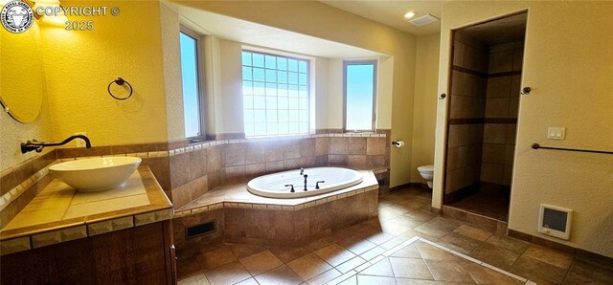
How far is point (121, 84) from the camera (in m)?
1.853
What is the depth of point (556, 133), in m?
2.129
